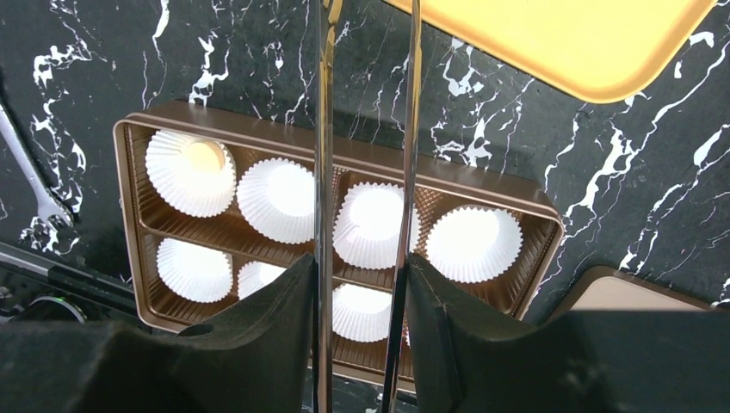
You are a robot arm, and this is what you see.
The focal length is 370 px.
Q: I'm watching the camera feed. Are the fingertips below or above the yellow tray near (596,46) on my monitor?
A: below
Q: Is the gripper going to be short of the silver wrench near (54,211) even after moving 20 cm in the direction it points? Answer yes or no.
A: no
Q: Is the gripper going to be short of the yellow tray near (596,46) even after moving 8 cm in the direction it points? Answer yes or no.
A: yes
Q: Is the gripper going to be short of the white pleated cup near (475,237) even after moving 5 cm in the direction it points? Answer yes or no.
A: yes
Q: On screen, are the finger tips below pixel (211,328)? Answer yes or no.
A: no
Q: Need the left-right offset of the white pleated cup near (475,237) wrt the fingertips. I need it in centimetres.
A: right: 8.8
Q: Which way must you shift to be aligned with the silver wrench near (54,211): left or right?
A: left
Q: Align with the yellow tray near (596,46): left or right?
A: right
